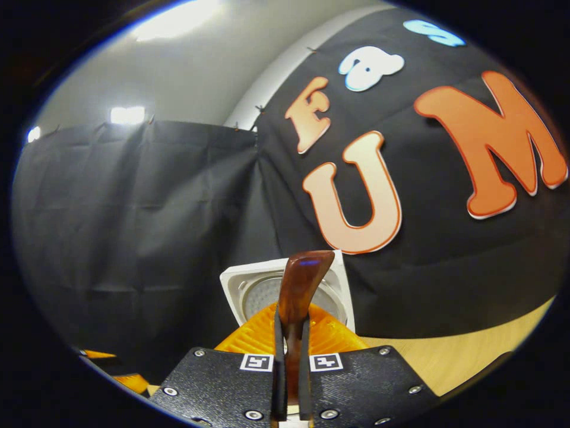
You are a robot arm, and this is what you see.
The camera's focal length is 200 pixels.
Please tell me the depth of the spot at [291, 301] as seen from the camera.
=> 96 millimetres
I need to know: is the spot at [172, 209] nearer the camera than the spot at [319, 157] is? Return a boolean.
=> False
Distance of the spot at [449, 211] from the lens?
=> 256 millimetres
